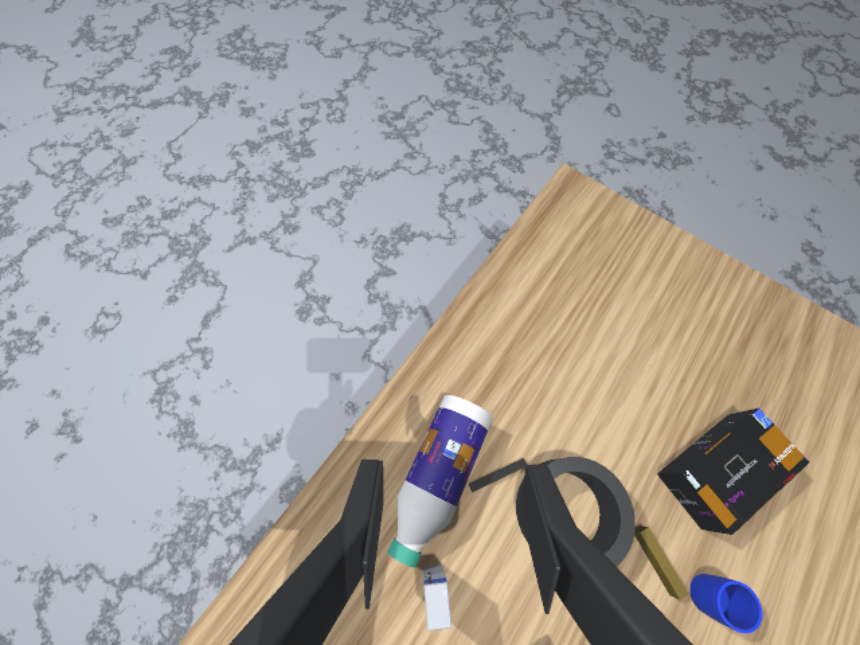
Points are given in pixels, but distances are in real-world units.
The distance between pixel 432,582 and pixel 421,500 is 0.066 m.
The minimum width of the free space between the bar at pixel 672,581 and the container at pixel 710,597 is 0.010 m.
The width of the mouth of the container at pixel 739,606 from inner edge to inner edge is 0.035 m.
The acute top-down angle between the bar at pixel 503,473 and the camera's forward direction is 62 deg.
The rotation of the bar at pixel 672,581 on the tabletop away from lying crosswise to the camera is 64 deg.
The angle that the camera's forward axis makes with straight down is 22 deg.
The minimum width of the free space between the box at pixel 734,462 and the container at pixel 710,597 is 0.039 m.
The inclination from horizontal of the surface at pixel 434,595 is 0 deg.
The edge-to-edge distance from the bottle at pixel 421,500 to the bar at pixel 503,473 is 0.012 m.
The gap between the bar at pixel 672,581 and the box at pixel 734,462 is 0.052 m.
